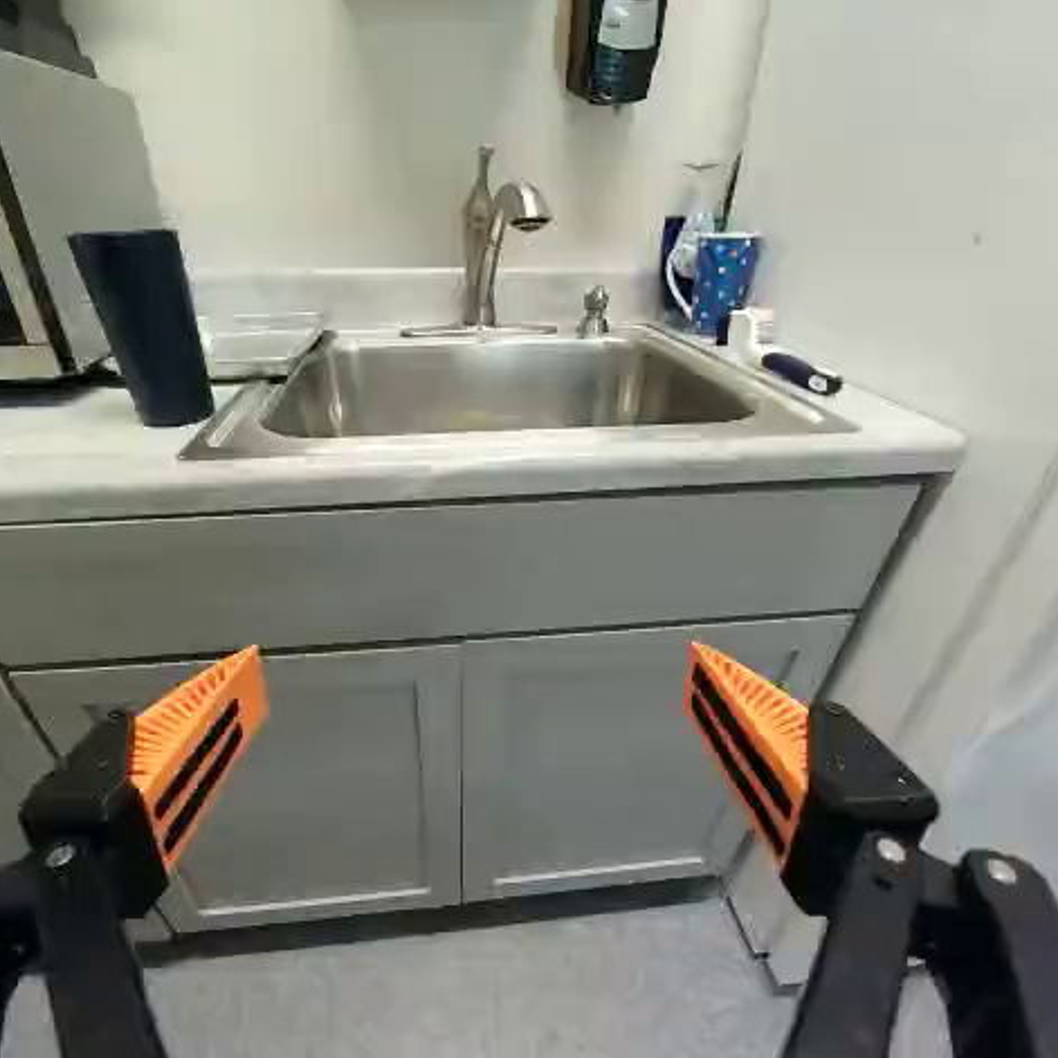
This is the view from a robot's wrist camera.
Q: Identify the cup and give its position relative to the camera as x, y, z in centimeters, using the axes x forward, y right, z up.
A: (49.2, -29.9, 19.8)
